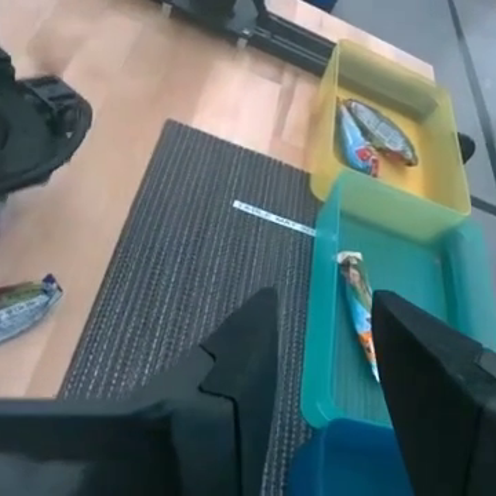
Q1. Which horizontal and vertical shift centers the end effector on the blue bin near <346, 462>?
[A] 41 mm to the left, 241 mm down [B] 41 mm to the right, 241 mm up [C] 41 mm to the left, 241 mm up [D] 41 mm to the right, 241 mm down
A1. D

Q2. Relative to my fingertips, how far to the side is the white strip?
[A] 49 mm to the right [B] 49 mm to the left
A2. B

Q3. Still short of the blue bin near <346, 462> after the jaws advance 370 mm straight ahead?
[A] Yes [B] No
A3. B

